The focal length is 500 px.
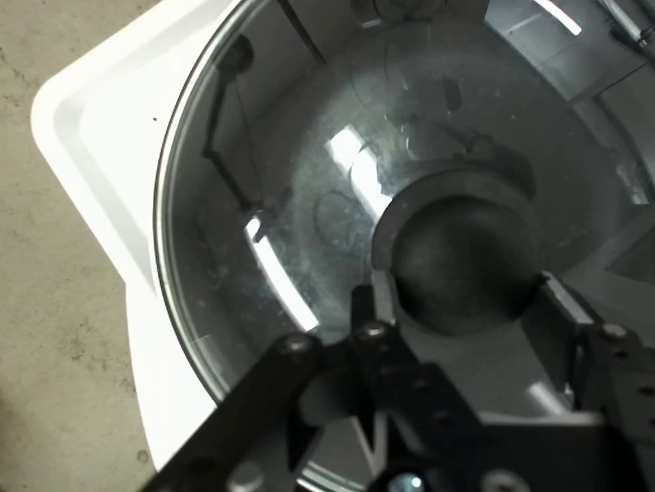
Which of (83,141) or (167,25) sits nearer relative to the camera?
(167,25)

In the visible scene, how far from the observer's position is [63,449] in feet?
4.137

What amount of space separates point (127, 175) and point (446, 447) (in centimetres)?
32.8

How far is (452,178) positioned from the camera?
173 millimetres

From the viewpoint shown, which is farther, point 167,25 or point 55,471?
point 55,471

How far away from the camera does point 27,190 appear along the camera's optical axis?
3.786 ft

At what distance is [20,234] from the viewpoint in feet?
3.857

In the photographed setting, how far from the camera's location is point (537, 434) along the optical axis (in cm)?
9.2

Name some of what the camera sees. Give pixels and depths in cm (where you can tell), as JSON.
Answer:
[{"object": "glass lid", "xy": [312, 204]}, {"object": "dark round knob", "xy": [461, 253], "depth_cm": 16.1}]

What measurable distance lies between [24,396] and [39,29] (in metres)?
0.829

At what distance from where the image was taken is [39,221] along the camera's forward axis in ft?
3.818

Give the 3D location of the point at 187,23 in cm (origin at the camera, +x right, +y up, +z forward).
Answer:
(-8.7, 13.8, 32.0)

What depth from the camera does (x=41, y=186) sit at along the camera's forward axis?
1.147m

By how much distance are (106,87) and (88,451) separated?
3.849ft

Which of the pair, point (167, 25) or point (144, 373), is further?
point (144, 373)

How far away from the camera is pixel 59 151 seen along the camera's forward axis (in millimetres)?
342

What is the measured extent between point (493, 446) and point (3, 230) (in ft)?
4.369

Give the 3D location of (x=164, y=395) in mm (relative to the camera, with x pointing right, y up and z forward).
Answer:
(-123, -113, 391)
